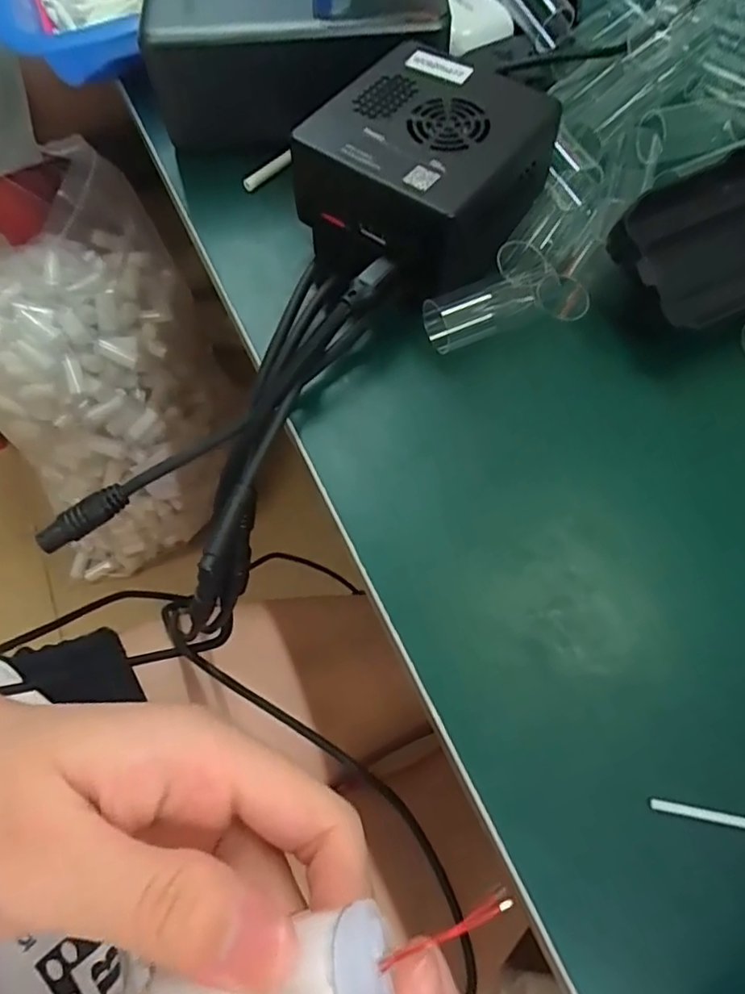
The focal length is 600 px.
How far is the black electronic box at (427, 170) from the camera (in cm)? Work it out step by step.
Opposite edges: (292, 131), (527, 213)
Actual span ≈ 9.6 cm
Span in the image = √((527 - 292)² + (213 - 131)²) = 249 px
Distance from the camera = focal length · actual span / span in the image = 600 · 9.6 / 249 = 23.1 cm
